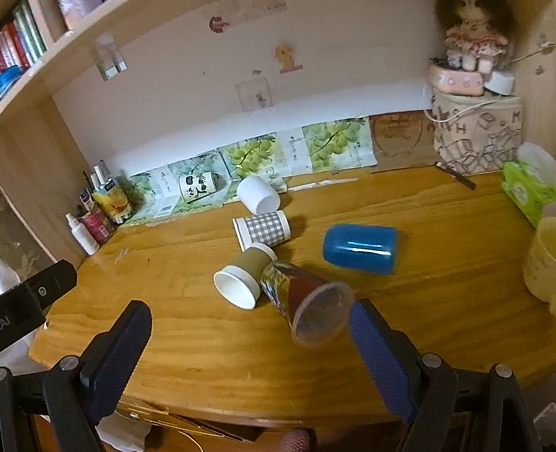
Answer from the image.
Measure how far the tipped patterned cup at [304, 300] and the surface at [287, 181] are from each other. Measure in inches. Roughly is fine. 15
Tell me the distance between the camera and the surface at [225, 42]. Measure in inches. Roughly is fine. 19
Measure the straight-line distance from the surface at [59, 142] to the surface at [17, 215]. Measure in inches. Roughly is fine. 9
